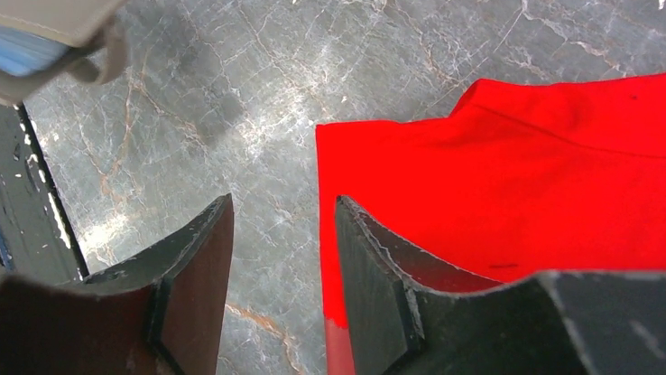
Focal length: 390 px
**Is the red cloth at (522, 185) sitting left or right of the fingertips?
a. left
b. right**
b

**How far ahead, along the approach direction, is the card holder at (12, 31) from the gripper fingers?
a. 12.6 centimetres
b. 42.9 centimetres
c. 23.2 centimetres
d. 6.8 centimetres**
d

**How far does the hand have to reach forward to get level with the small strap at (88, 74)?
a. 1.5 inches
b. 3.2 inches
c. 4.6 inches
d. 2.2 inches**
b

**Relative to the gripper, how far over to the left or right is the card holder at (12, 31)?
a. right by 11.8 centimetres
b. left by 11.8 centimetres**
b

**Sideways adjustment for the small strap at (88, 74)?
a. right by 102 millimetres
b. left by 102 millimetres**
b

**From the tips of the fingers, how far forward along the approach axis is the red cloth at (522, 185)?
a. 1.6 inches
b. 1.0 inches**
b

